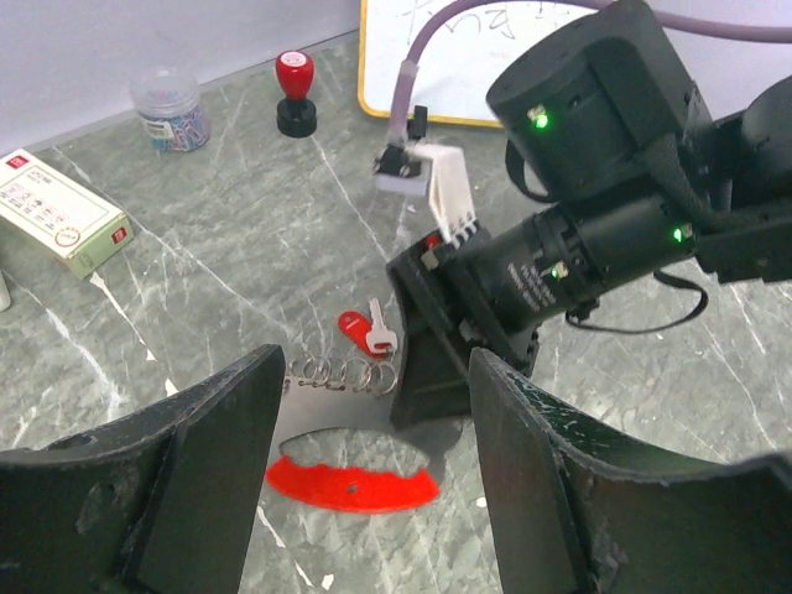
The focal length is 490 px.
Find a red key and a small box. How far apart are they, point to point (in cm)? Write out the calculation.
Red key: at (353, 322), depth ≈ 38.5 cm
Small box: at (76, 223), depth ≈ 36.6 cm
Offset in the image plane ≈ 22.4 cm
Depth offset = 38.5 − 36.6 = 1.9 cm
Total distance = √(offset in the image plane² + depth offset²) = √(22.4² + 1.9²) = 22.5 cm
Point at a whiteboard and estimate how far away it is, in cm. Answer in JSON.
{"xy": [463, 58], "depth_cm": 50.2}
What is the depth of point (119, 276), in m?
0.386
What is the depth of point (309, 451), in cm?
33.4
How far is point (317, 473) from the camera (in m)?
0.326
